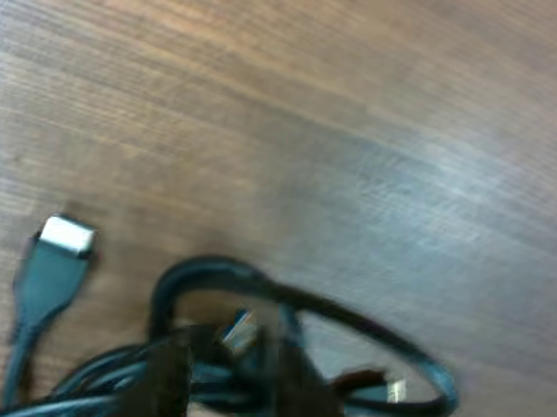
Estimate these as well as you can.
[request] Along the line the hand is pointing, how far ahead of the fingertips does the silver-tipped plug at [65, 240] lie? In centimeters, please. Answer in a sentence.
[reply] Projected onto the approach axis, the distance from the fingertips to the silver-tipped plug at [65, 240] comes to 6.1 centimeters.
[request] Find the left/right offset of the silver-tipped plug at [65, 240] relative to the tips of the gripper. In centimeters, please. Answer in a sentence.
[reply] Relative to the jaws, the side-to-side position of the silver-tipped plug at [65, 240] is 5.8 centimeters left.
